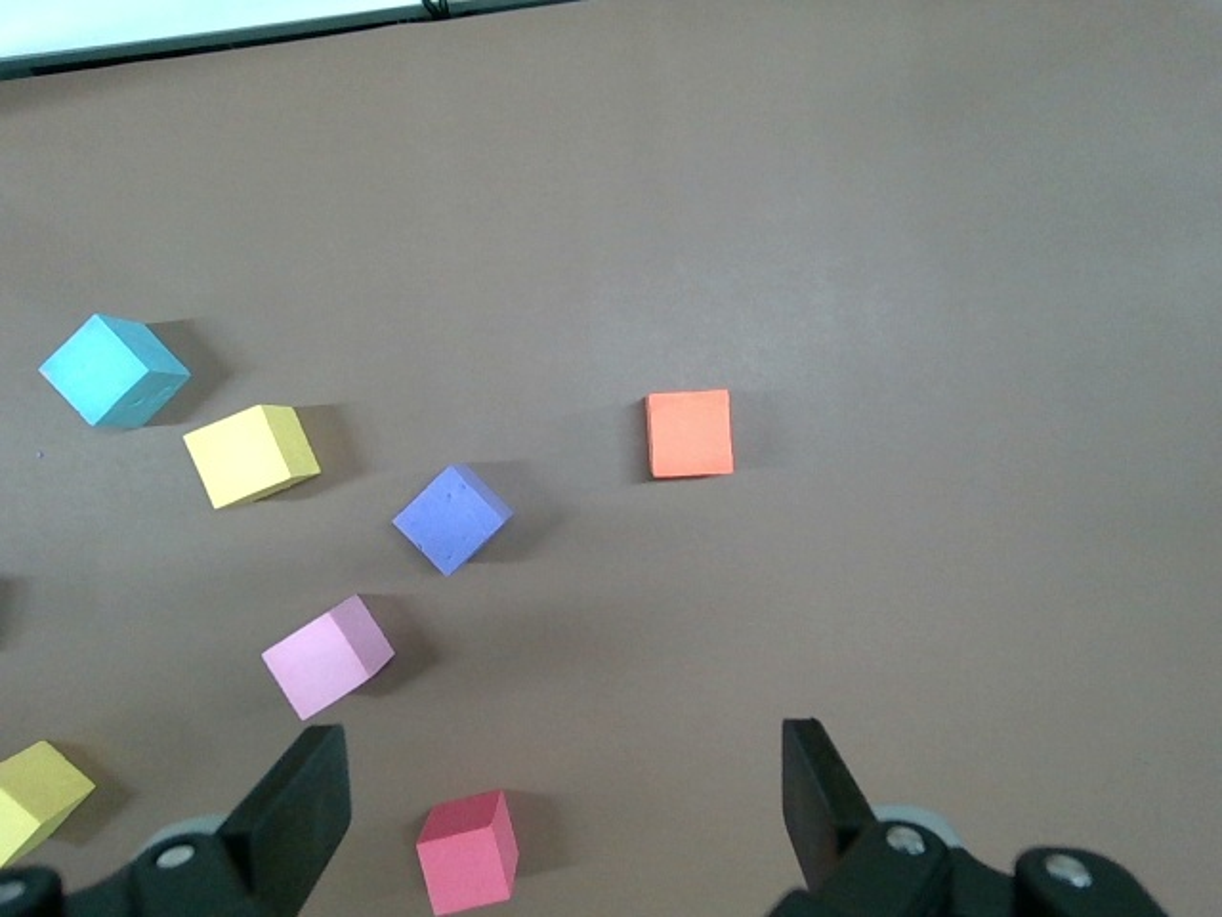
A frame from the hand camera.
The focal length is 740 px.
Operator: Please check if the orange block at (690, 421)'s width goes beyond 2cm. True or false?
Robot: True
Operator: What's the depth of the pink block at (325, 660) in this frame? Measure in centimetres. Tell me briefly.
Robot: Maybe 54.9cm.
